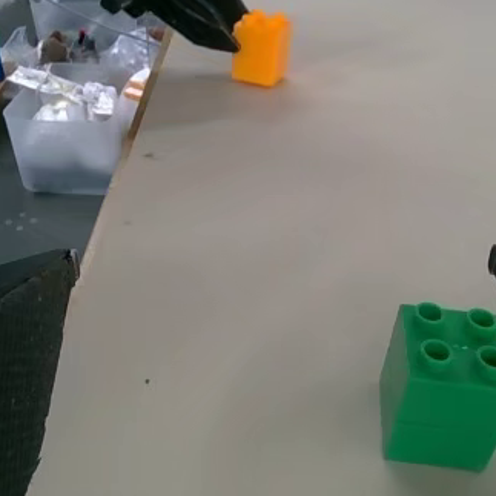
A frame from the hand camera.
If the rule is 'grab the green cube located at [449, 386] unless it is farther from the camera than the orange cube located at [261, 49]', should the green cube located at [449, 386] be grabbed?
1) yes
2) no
1
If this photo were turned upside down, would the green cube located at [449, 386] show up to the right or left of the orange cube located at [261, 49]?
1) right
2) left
2
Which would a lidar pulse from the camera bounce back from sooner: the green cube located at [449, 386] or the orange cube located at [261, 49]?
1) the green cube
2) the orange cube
1
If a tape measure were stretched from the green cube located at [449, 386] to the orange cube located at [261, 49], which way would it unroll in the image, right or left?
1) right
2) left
2
